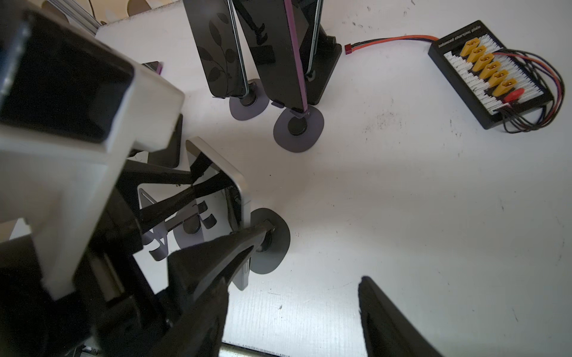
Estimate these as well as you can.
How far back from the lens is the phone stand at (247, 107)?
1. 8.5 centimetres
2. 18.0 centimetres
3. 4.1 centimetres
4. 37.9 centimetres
4
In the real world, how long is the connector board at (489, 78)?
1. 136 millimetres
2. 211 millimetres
1
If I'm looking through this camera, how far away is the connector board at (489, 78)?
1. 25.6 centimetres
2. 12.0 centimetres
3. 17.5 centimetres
1
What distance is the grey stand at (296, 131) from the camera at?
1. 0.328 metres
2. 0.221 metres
1
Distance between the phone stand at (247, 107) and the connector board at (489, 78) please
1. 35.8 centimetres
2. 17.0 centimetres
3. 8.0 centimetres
1
